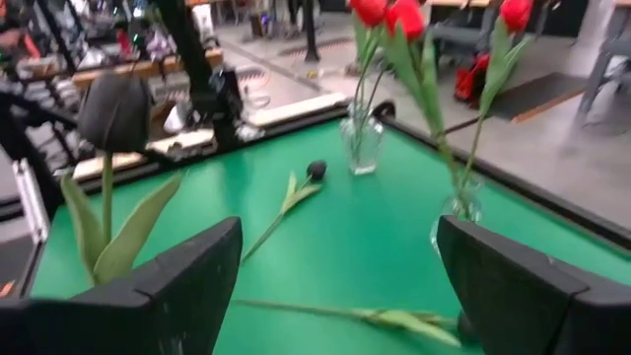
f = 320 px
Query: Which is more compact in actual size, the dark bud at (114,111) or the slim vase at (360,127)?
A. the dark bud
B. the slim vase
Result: A
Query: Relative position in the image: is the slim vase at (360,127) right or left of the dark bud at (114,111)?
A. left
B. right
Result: B
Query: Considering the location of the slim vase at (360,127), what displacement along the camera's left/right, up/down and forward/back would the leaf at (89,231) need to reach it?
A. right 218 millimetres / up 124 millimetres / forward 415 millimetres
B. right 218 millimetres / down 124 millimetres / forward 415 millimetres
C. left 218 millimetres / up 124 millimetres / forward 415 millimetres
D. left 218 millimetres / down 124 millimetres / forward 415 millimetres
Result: A
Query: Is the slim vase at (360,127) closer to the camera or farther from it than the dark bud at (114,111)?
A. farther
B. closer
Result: A
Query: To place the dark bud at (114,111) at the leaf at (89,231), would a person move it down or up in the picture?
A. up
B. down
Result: B
